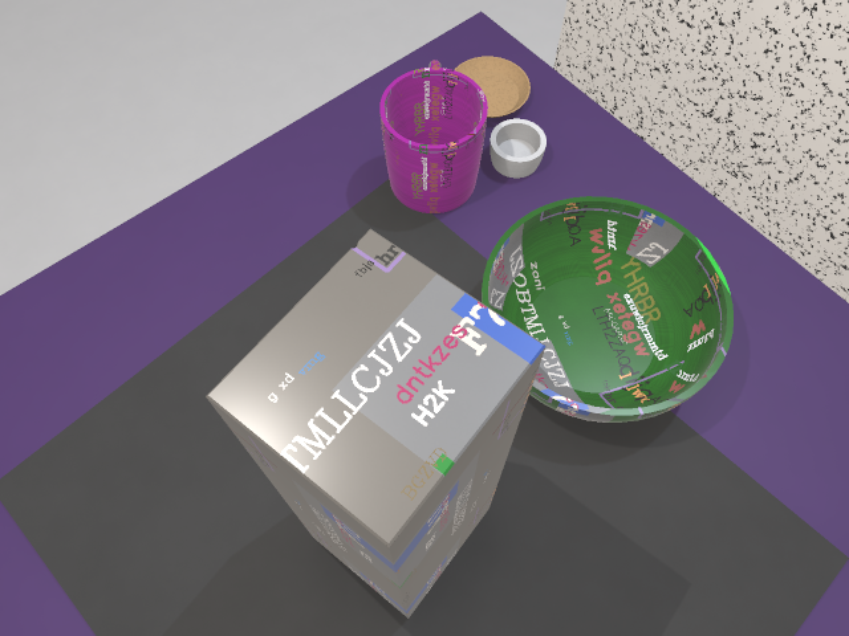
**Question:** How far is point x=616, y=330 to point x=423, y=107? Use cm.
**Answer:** approx. 23 cm

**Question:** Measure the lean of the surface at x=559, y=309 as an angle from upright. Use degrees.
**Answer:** approx. 90 degrees

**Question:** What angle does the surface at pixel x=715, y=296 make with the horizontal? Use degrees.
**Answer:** approx. 83 degrees

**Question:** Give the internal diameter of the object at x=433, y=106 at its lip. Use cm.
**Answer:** approx. 7 cm

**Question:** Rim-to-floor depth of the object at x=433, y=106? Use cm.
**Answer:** approx. 8 cm

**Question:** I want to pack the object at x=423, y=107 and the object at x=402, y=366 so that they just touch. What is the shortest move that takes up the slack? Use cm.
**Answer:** approx. 19 cm

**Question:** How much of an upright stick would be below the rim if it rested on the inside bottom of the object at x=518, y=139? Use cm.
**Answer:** approx. 2 cm

